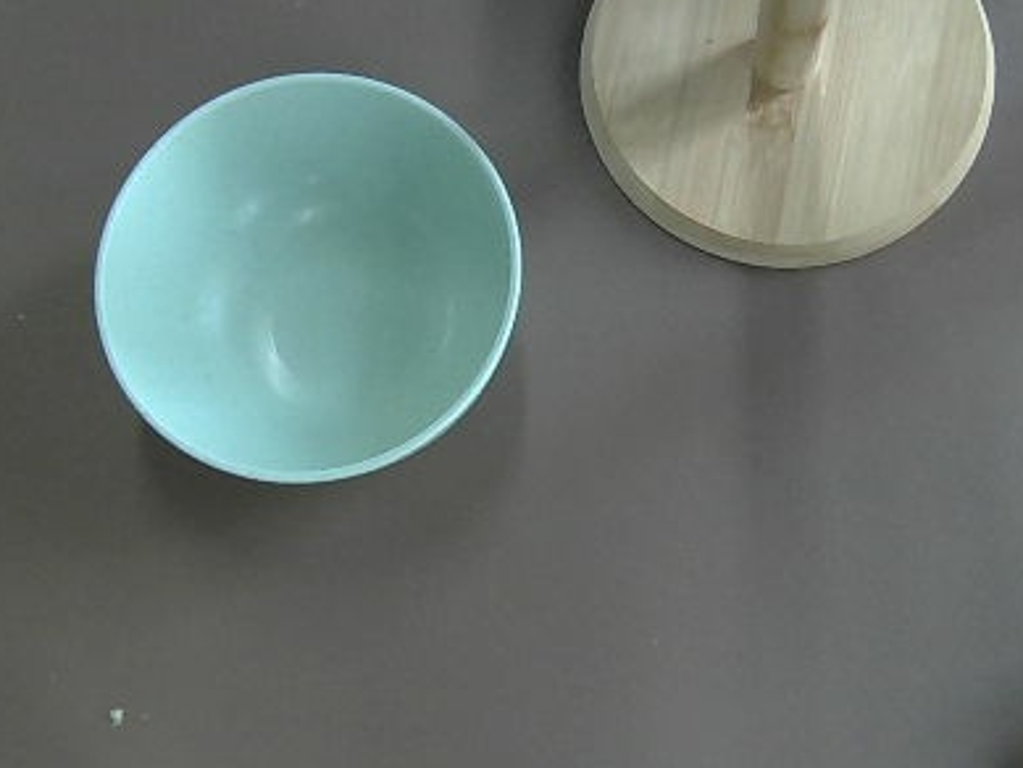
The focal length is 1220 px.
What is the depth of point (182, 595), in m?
0.420
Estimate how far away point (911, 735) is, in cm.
40.4
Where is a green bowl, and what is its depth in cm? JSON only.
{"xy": [309, 266], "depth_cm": 42.9}
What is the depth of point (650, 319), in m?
0.435
